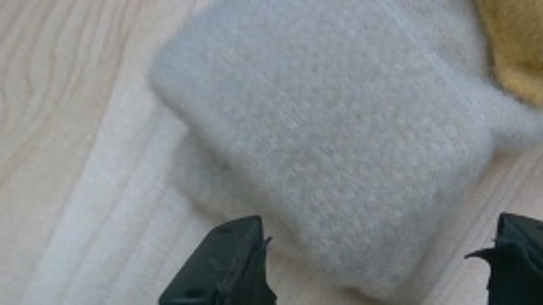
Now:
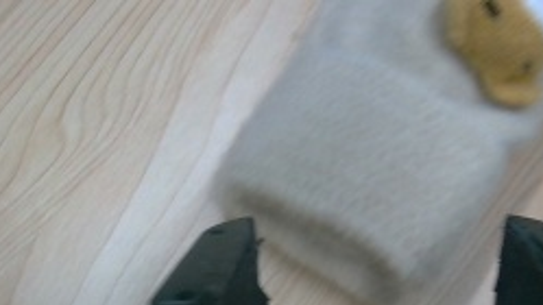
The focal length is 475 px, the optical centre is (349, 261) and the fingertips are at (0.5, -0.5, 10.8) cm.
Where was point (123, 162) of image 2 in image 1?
[59, 146]
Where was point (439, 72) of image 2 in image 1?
[441, 21]
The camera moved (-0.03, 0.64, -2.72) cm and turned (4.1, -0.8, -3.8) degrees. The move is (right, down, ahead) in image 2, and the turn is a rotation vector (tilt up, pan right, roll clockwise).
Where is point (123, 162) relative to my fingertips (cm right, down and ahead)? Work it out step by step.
Match in image 1: (59, 146)
Lens distortion: small
Without the rotation = (59, 146) rotated by (-4.1, 0.8, 3.8) degrees = (79, 164)
Shift in x = 79 − 123 = -44 px
Pixels from centre = 79 − 349 = -270 px
Depth = (focal length × move right − pixels from centre × move ahead) / shift = (475 × (-0.03) − (-270) × (-2.72)) / (-44) = (-14.25 − 734.4) / (-44) = -748.65 / (-44) = 17.0 cm
Right of the camera = (x − centre x) × depth / focal length = (123 − 349) × 17.0 / 475 = -8.1 cm
Down from the camera = (y − centre y) × depth / focal length = (162 − 261) × 17.0 / 475 = -3.5 cm
From the fingertips = (right, down, depth) − fingertips = (-8.1, -3.5, 17.0) − (0.5, -0.5, 10.8) = (-8.6, -3.0, 6.2) cm
Would closing now pinch that exact spot? no
